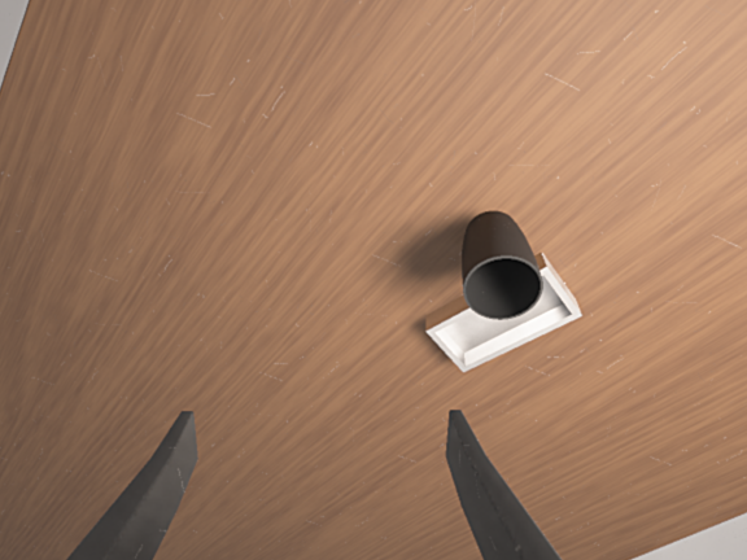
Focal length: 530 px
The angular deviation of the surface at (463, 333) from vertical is 90 deg.
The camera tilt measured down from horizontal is 56 deg.
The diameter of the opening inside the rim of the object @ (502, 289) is 0.050m.
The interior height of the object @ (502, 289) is 0.073m.
